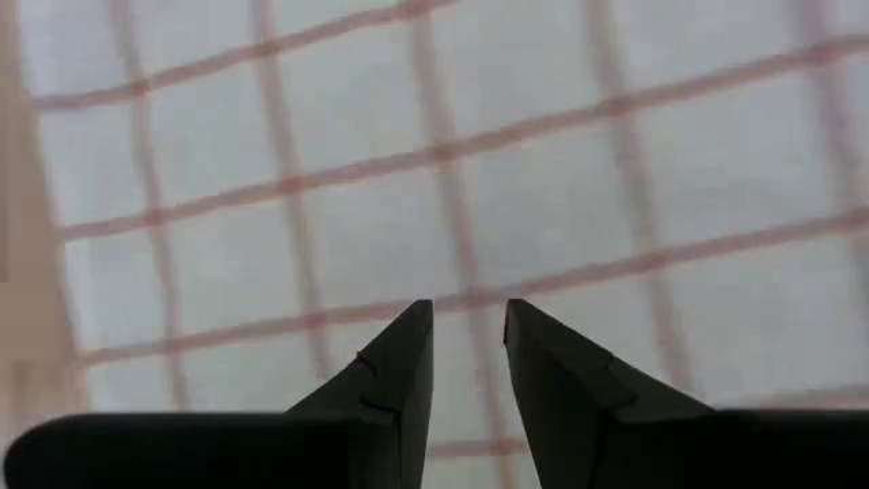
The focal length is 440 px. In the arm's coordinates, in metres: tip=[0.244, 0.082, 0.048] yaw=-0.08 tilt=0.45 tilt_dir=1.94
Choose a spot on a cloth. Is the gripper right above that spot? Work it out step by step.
Cloth: pixel (330, 160)
Spot straight below the gripper: (494, 299)
Gap right in the image ≈ -0.069 m
Gap up in the image ≈ 0.058 m
Image right, in the arm's axes = (cos(yaw), sin(yaw)) = (cos(-0.08), sin(-0.08)) = (0.997, -0.080)
Image up, in the arm's axes = (-sin(yaw), cos(yaw)) = (0.080, 0.997)
Move = gap right · image right + gap up · image up = -0.069 · (0.997, -0.080) + 0.058 · (0.080, 0.997) = (-0.064, 0.063) m
Target = tip + move = (0.244, 0.082) + (-0.064, 0.063) = (0.180, 0.145) m
Length of the move = √((-0.064)² + 0.063²) = 0.090 m
Lined up (within 0.02 m)? 0.090 ≥ 0.02, so no
